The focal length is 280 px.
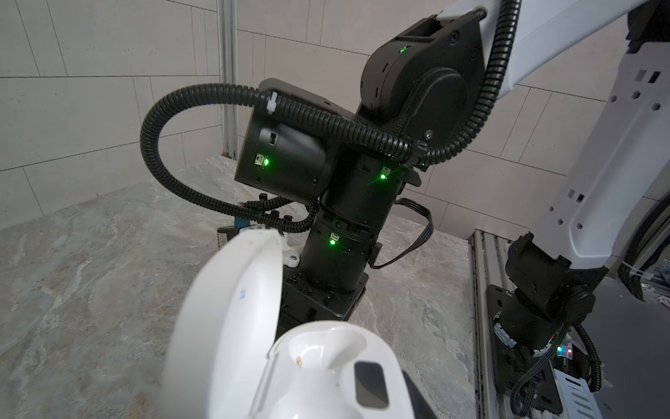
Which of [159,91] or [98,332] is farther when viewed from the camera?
[159,91]

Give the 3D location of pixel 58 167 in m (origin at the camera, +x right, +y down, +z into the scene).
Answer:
(-0.497, -0.071, 0.501)

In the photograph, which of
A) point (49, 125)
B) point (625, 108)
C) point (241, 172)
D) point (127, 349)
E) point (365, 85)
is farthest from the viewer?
point (49, 125)

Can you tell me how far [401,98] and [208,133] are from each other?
2.455 feet

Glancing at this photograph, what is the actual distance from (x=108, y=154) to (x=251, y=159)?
573mm

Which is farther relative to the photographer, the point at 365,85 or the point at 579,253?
the point at 579,253

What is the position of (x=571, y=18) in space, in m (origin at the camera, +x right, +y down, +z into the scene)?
(0.154, -0.116, 0.187)

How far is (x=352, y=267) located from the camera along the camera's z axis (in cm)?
21.1

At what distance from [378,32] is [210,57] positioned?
1.398 feet

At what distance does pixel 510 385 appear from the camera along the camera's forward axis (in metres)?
0.336

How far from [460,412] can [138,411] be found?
0.333 meters

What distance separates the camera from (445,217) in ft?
2.313

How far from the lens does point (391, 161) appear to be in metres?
0.183

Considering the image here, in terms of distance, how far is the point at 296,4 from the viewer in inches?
25.77

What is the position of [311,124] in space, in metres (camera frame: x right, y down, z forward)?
(-0.014, -0.047, 0.168)

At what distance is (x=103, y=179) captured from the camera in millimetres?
575

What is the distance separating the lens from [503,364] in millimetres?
356

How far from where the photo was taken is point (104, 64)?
523 millimetres

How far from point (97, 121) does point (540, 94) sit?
33.49 inches

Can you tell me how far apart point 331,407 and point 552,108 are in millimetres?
677

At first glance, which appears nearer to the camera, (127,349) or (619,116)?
(619,116)

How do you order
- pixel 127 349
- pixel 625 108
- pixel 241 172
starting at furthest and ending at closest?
pixel 127 349 > pixel 625 108 > pixel 241 172

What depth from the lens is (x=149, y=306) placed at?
14.01 inches
